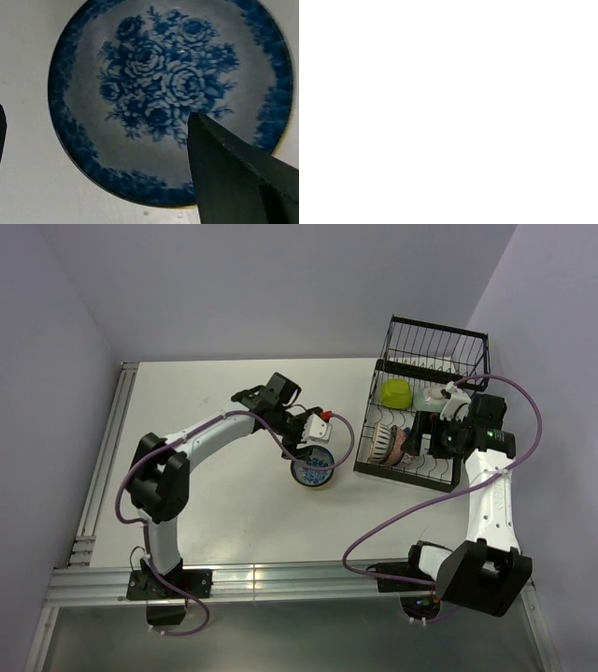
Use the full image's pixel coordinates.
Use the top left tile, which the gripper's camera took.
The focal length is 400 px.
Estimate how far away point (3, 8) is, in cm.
28.3
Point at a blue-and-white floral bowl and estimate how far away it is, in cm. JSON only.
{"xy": [173, 82], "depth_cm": 23.8}
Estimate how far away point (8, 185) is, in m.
0.29
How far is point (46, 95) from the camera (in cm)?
27.9
